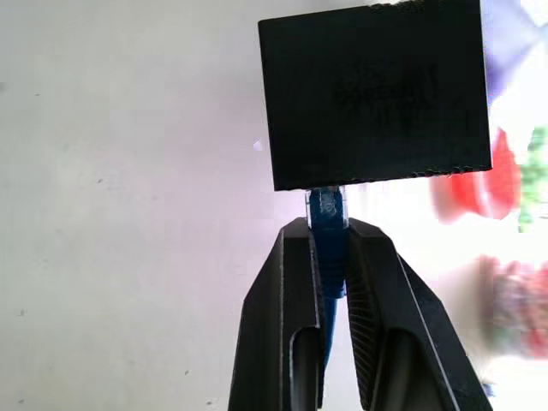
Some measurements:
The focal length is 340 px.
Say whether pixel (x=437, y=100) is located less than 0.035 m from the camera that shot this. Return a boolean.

false

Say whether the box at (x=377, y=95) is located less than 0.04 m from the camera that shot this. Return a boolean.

false

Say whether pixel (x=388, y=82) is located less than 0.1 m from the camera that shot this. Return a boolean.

true

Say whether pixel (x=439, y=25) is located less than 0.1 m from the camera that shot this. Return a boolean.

true

